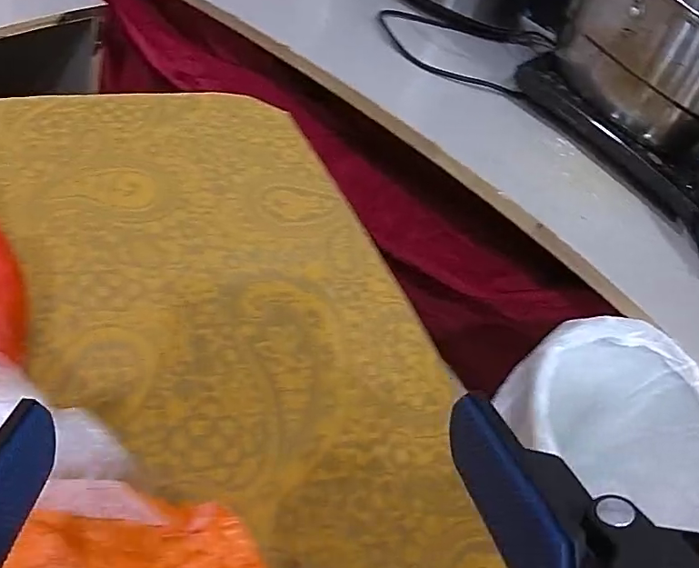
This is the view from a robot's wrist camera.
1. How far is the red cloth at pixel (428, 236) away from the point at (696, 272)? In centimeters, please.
Estimated: 31.9 centimetres.
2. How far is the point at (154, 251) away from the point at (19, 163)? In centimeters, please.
Estimated: 13.2 centimetres.
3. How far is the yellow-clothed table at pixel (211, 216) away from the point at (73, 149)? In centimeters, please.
Estimated: 12.4 centimetres.
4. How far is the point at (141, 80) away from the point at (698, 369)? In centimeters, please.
Estimated: 75.2 centimetres.
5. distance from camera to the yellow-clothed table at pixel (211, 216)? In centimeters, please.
The camera is 38.9 centimetres from the yellow-clothed table at pixel (211, 216).
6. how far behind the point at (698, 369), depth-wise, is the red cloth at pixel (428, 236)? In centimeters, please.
The red cloth at pixel (428, 236) is 18.8 centimetres farther back.
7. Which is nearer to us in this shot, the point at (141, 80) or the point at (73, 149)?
Looks like the point at (73, 149).
